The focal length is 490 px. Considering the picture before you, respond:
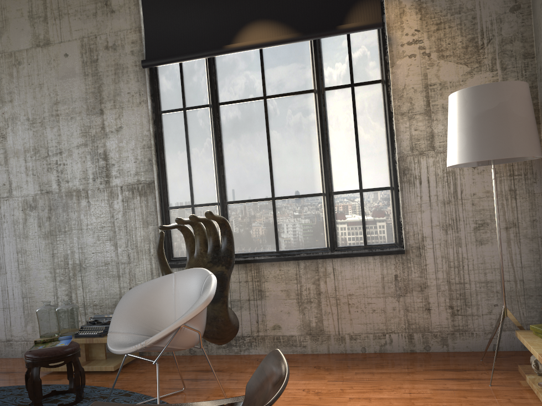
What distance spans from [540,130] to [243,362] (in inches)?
136

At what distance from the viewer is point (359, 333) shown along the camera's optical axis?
4703 millimetres

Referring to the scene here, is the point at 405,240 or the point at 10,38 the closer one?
the point at 405,240

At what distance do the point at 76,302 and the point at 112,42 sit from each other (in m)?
2.89

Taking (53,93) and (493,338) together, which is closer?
(493,338)

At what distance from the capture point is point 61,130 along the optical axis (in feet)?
18.1

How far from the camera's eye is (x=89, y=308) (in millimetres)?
5429

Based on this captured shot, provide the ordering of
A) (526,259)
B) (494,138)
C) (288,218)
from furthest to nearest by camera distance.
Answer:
(288,218) → (526,259) → (494,138)

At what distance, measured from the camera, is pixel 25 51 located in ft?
18.5

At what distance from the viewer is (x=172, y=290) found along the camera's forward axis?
3.95 m

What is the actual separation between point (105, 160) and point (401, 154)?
3124 millimetres

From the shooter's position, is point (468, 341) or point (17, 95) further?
point (17, 95)

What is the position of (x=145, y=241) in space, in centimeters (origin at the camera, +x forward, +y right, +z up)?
(526, -134, -42)

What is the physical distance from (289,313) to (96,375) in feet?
6.45

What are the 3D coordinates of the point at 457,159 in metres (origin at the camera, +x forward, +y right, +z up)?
(3.77, 1.43, 0.34)

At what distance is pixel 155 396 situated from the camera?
3978mm

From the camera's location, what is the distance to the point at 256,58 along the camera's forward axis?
16.7ft

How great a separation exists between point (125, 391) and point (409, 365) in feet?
8.07

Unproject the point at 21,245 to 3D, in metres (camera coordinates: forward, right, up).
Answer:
(5.65, -2.87, -0.49)

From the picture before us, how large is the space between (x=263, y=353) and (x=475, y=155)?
2790 millimetres

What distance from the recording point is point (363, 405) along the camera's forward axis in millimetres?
3442

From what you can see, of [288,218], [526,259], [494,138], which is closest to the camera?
[494,138]

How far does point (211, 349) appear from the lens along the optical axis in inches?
200
